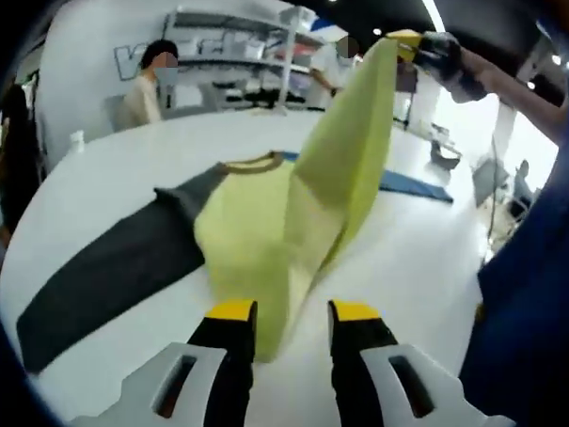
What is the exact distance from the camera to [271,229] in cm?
21.8

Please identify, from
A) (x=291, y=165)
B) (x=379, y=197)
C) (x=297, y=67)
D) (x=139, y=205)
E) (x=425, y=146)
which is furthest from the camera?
(x=297, y=67)

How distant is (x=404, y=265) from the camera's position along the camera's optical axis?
19.8 cm

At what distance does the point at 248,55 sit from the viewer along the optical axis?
178.6 centimetres

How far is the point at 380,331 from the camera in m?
0.07

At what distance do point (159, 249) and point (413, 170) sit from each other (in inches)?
25.36

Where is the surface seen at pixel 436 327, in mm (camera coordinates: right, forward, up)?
(147, 128, -112)

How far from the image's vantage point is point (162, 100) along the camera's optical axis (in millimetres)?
1731

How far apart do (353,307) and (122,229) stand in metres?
0.26

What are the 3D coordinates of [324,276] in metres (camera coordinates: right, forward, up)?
(0.038, 0.179, -0.059)

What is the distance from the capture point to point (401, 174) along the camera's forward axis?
45.0cm

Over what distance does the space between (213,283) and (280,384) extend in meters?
0.10

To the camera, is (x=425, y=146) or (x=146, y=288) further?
(x=425, y=146)

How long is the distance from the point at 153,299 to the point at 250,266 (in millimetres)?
95

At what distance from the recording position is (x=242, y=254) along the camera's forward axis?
179mm

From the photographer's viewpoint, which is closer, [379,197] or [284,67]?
[379,197]

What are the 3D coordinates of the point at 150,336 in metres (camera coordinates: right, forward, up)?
(-0.106, 0.107, -0.095)

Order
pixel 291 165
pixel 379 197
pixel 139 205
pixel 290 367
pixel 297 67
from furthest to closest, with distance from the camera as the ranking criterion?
pixel 297 67 → pixel 291 165 → pixel 379 197 → pixel 139 205 → pixel 290 367

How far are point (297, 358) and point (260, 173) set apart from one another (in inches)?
11.24

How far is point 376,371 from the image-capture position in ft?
0.14

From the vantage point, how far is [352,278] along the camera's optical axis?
0.18m

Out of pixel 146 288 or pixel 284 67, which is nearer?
pixel 146 288

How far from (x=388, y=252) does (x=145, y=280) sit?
26.4 centimetres
